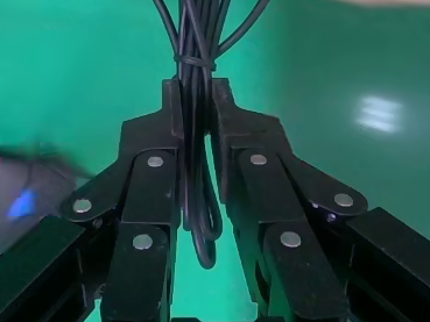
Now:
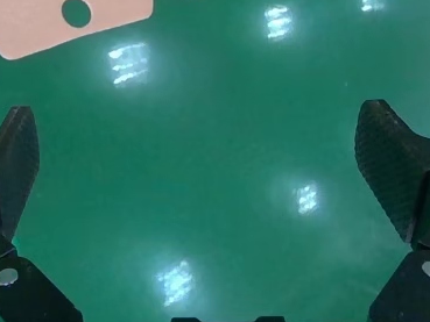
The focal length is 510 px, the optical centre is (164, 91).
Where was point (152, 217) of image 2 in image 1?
hidden
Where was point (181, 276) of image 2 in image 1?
hidden
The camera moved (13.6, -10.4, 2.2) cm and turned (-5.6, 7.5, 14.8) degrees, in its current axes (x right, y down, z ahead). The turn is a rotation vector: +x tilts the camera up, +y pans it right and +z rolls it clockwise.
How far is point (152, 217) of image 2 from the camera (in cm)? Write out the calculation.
Match in image 1: hidden, so can't triangulate
Estimated depth ≈ 48.5 cm
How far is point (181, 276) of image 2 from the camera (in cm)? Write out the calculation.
Match in image 1: hidden, so can't triangulate
Estimated depth ≈ 51.7 cm
